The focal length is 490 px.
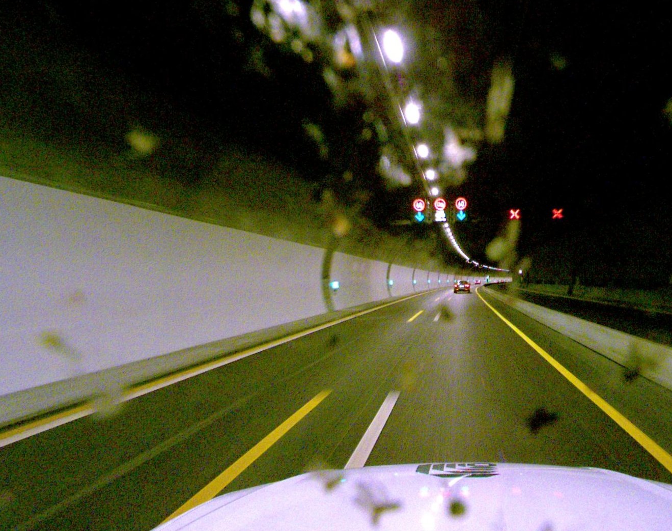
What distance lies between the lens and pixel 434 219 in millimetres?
30971

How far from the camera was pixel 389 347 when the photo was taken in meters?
10.9

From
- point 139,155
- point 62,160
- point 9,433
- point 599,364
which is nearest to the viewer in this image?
point 9,433

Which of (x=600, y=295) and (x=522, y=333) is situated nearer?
(x=522, y=333)

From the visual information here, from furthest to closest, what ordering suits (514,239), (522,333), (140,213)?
(514,239) → (522,333) → (140,213)

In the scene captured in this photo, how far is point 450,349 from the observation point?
1036cm

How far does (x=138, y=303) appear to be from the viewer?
11.3m

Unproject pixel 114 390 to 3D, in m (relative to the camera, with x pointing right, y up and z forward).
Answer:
(-2.99, -1.76, 7.88)

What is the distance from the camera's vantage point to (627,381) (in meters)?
6.28

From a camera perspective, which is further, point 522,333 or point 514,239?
point 514,239

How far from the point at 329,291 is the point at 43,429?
19312 mm

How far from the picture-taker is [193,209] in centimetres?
1275

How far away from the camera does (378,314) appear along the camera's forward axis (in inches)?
883

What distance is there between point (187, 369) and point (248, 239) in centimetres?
702

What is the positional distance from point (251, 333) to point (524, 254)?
6190 centimetres

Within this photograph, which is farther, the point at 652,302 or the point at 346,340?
the point at 652,302

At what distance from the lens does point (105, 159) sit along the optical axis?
964cm

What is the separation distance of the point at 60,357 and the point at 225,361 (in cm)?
255

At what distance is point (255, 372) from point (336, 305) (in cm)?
1726

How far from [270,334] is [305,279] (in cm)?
723

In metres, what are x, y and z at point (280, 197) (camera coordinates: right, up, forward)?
(-1.59, 2.12, 16.67)

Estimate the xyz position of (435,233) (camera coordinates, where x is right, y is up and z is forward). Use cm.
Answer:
(1136, 352, 5435)

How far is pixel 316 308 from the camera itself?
22.7 metres
